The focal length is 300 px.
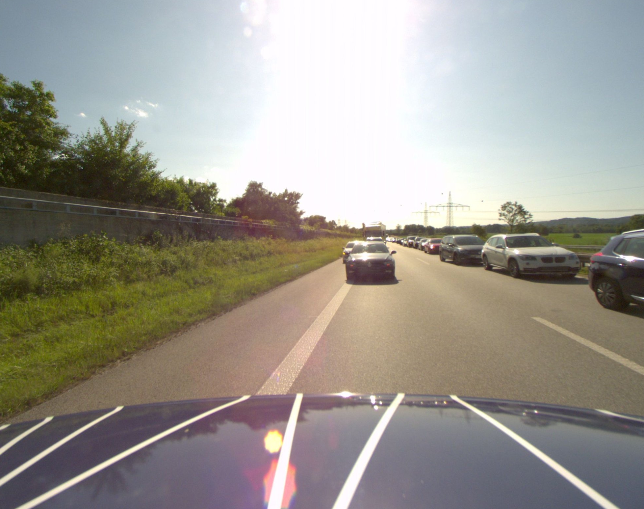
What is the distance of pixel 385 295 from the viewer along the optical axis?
29.7 feet

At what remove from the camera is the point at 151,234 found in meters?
11.3

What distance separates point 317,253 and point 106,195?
22.4 metres

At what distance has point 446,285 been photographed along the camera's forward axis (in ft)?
34.5

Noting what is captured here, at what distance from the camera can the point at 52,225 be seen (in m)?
7.66

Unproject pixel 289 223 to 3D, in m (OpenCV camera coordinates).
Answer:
(-3.50, -3.29, 30.84)

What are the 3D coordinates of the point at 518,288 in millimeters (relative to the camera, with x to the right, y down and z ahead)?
(5882, 1015, 9591)

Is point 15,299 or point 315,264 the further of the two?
point 315,264

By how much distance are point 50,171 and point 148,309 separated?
19.4ft

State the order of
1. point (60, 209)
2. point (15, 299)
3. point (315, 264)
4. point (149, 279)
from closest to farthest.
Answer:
point (15, 299)
point (60, 209)
point (149, 279)
point (315, 264)

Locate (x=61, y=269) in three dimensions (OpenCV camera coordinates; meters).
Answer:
(-6.42, 0.36, 6.89)

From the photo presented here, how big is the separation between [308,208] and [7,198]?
2878 cm

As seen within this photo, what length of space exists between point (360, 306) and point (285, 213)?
85.6 ft

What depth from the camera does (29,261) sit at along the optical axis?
672cm

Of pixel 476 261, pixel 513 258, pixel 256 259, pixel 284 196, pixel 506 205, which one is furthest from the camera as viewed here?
pixel 506 205

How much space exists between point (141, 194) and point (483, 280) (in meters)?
13.5

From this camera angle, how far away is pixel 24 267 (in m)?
6.46

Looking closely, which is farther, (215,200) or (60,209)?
(215,200)

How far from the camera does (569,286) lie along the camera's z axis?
9.69m

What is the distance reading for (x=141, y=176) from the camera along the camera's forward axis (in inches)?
436

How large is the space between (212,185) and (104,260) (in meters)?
10.5

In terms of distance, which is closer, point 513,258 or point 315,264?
point 513,258

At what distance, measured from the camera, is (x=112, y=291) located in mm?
7645
